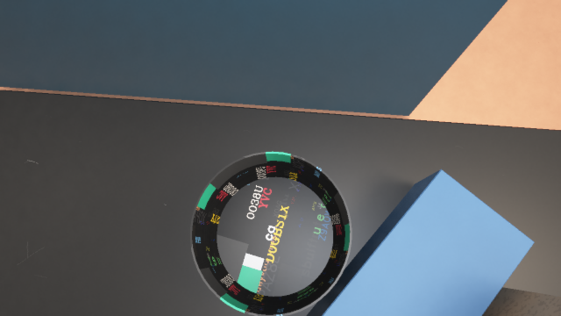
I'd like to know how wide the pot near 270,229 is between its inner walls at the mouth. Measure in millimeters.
128 mm
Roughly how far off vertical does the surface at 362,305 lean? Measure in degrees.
90°
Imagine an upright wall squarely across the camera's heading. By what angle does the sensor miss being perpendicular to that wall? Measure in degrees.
15°
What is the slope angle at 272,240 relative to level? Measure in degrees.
0°
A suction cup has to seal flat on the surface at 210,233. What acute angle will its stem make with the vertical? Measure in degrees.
84°
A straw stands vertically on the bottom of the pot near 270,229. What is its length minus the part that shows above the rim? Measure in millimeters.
74 mm
